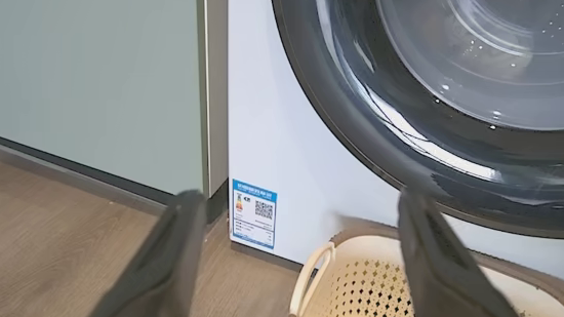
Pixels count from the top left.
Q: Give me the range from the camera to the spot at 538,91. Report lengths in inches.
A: Roughly 17.8 inches from the viewpoint.
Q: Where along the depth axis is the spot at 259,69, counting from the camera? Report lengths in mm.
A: Roughly 563 millimetres.
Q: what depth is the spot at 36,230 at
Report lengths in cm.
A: Maybe 84.3 centimetres.
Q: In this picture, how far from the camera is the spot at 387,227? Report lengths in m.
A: The spot at 387,227 sits about 0.626 metres away.
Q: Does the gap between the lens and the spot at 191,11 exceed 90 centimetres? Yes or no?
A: no
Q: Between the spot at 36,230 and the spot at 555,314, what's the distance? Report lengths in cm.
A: Around 76.5 centimetres, point to point.
